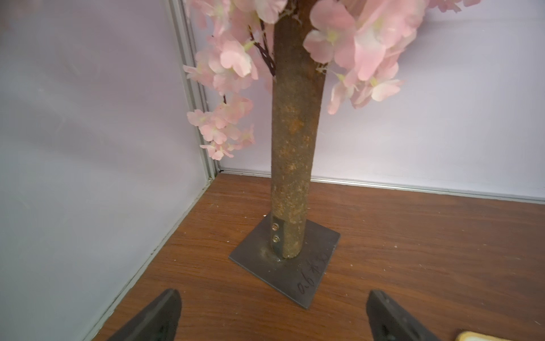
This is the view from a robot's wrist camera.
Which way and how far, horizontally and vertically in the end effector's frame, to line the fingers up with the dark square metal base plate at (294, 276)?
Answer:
Right by 3.2 centimetres, down by 15.0 centimetres
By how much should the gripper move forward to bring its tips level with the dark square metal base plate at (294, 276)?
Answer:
Approx. 12.3 centimetres
